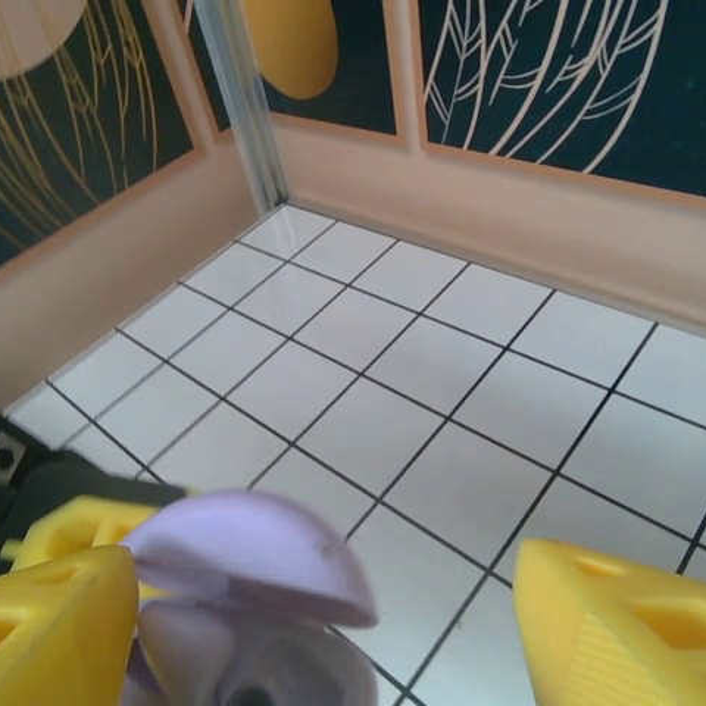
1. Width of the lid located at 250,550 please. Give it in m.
0.020 metres
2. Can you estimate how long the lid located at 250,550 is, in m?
0.040 metres
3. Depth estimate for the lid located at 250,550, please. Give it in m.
0.094 metres
